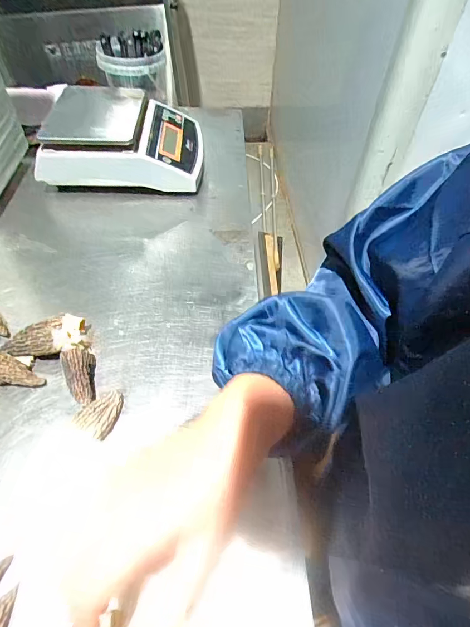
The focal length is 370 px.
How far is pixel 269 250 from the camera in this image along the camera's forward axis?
1.494 m

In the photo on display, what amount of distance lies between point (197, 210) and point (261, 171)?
1.363 metres

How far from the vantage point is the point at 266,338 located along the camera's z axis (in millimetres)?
298

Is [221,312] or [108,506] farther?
[221,312]

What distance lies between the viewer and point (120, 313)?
0.463 meters

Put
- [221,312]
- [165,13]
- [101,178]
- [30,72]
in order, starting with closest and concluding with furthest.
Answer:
[221,312] < [101,178] < [165,13] < [30,72]

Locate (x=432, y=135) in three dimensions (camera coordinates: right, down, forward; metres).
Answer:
(0.418, -0.376, 0.791)

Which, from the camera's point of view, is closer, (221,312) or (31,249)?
(221,312)

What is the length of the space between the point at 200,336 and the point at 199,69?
1.849 m

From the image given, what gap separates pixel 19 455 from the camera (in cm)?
35.2

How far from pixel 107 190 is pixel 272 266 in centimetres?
95.3

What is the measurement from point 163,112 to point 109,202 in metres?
0.191

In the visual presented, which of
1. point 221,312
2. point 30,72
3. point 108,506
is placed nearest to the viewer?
point 108,506

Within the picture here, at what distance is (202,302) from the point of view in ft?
1.570

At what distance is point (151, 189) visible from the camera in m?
0.600

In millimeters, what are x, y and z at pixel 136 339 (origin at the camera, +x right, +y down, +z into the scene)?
(-116, 31, 439)

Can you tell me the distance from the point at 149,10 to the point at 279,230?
858 mm

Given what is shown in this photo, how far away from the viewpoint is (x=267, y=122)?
1.928 m

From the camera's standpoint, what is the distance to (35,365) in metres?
0.406

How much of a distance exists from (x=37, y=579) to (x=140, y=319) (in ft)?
0.861

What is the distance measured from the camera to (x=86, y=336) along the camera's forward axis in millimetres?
436

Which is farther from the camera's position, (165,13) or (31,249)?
(165,13)

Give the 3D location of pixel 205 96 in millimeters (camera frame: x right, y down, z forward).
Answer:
(-155, -1134, 1951)
